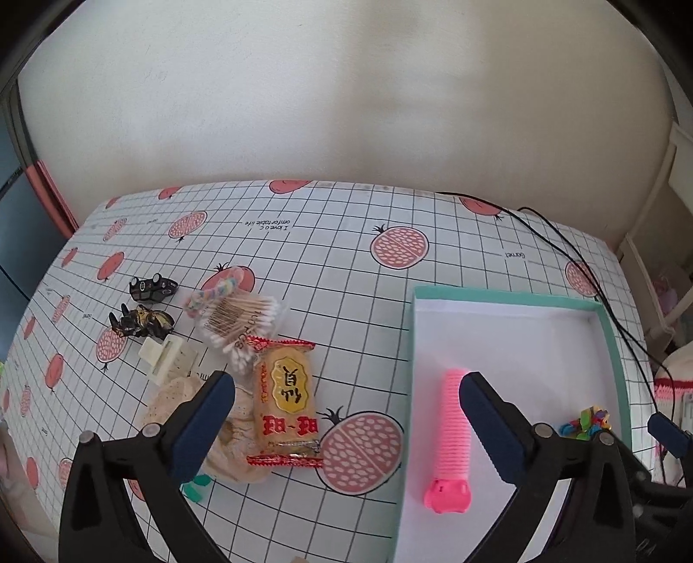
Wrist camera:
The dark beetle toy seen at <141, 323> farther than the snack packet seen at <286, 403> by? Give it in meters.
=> 0.050
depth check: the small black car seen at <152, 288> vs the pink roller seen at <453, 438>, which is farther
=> small black car
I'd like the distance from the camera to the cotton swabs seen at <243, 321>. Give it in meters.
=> 0.214
